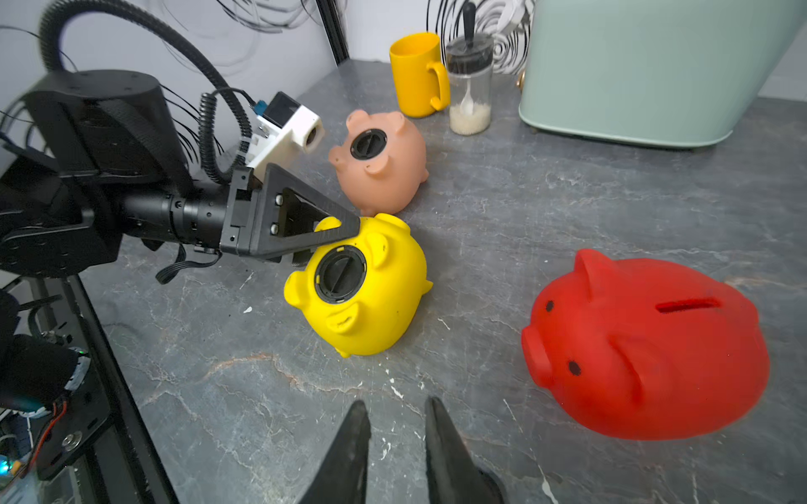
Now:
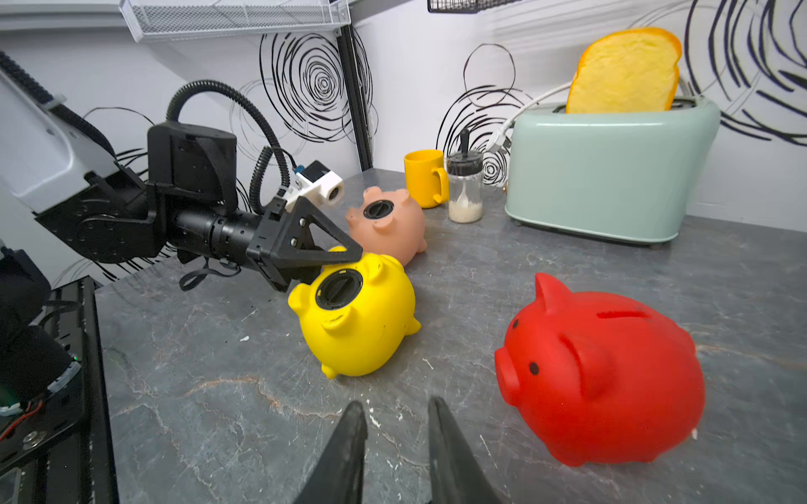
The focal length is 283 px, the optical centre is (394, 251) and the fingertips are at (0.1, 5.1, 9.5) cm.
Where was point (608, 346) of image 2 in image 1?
[668, 351]
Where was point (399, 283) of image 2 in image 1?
[408, 259]
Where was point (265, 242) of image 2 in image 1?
[240, 233]
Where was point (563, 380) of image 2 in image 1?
[612, 388]
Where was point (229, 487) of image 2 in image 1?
[270, 468]
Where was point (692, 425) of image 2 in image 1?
[745, 411]
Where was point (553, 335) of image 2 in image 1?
[601, 336]
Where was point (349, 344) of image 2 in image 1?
[361, 336]
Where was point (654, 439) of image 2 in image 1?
[699, 425]
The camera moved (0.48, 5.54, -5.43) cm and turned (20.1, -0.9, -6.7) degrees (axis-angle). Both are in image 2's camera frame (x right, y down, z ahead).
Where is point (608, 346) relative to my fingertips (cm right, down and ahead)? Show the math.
Same point in image 1: (668, 351)
Lens distortion: small
Corrected for the turn = (668, 351) rotated by (-20.1, 0.9, 6.7) degrees = (725, 533)
Parallax in y = 533 - 346 = 187 px
Pixels from centre = 533 - 251 = 282 px
Depth = (focal length × move down - pixels from centre × move ahead) / parallax = (283 × 5.54 - 282 × (-5.43)) / 187 = (1567.82 - (-1531.26)) / 187 = 3099.08 / 187 = 16.6 cm
Right of the camera ≈ 12.6 cm
Down from the camera ≈ 5.2 cm
From the fingertips = (right, down, depth) - fingertips = (12.6, 5.2, 16.6) - (0.1, 5.1, 9.5) = (12.5, 0.1, 7.1) cm
Would closing now pinch that exact spot? no
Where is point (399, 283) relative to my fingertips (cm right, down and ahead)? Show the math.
Same point in image 1: (408, 259)
Lens distortion: small
Corrected for the turn = (408, 259) rotated by (-20.1, 0.9, 6.7) degrees = (406, 366)
Parallax in y = 366 - 283 = 83 px
Pixels from centre = 366 - 251 = 115 px
Depth = (focal length × move down - pixels from centre × move ahead) / parallax = (283 × 5.54 - 115 × (-5.43)) / 83 = (1567.82 - (-624.45)) / 83 = 2192.27 / 83 = 26.4 cm
Right of the camera ≈ 0.4 cm
Down from the camera ≈ 2.8 cm
From the fingertips = (right, down, depth) - fingertips = (0.4, 2.8, 26.4) - (0.1, 5.1, 9.5) = (0.3, -2.3, 16.9) cm
Would closing now pinch that exact spot? no
